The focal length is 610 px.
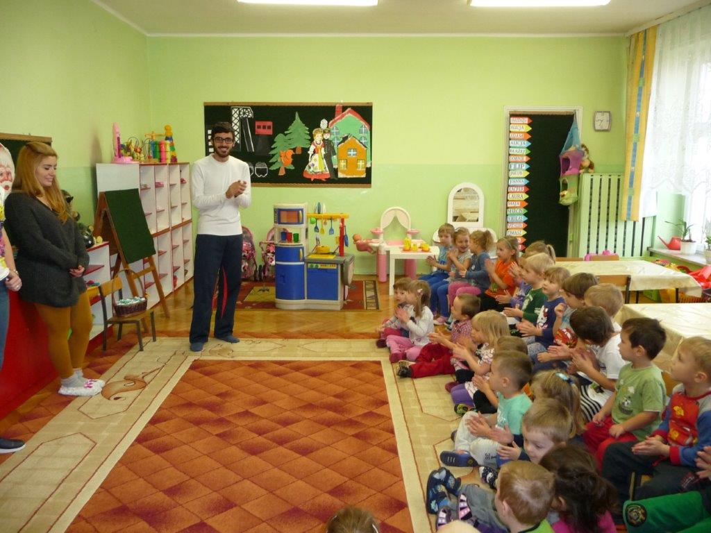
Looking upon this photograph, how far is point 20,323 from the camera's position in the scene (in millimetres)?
3709

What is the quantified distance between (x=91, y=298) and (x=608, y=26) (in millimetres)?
5986

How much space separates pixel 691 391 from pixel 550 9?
4690mm

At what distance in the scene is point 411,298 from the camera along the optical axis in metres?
4.41

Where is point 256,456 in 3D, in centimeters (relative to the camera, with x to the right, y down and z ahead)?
(-50, 95, 305)

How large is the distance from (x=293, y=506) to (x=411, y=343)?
7.02 feet

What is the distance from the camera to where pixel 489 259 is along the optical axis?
5039 mm

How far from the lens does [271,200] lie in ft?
24.5

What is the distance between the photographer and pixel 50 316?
3641 mm

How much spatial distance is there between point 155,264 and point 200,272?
1.98 m

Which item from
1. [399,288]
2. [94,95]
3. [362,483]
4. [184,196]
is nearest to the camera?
[362,483]

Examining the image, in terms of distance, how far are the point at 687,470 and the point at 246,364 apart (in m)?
2.93

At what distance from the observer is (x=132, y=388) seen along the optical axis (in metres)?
3.90

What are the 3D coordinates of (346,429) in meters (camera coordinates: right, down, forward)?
(-0.05, 0.90, 3.33)

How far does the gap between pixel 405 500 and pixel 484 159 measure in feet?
17.8

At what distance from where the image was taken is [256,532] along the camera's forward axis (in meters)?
2.43

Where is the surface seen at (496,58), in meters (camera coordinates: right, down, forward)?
(1.65, -2.45, 7.14)

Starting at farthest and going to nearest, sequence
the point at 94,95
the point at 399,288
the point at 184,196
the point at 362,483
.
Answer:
the point at 184,196 → the point at 94,95 → the point at 399,288 → the point at 362,483

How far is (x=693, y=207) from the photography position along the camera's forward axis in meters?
6.49

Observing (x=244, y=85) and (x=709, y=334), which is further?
(x=244, y=85)

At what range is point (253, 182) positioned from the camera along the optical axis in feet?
24.4

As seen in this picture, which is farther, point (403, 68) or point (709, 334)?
point (403, 68)
